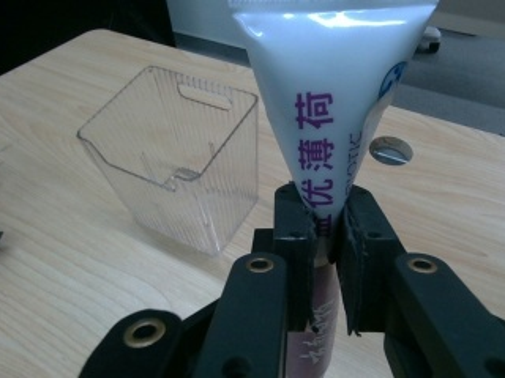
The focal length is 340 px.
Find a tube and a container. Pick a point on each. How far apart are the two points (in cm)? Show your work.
Tube: pixel (327, 118), depth ≈ 7.0 cm
Container: pixel (177, 158), depth ≈ 35.3 cm
Gap across the image ≈ 12.4 cm
Depth gap = 35.3 − 7.0 = 28.3 cm
Straight-line distance = √(gap across the image² + depth gap²) = √(12.4² + 28.3²) = 30.9 cm
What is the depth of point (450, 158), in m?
0.39
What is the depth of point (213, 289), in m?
0.28
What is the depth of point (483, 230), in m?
0.32
